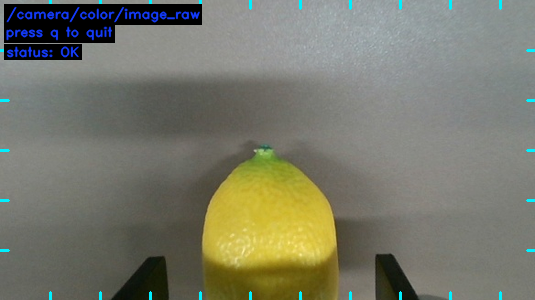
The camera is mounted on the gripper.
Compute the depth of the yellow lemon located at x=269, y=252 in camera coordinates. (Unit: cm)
Around 12.7cm.
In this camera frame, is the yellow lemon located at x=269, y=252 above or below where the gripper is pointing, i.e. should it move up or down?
Up, in the image.
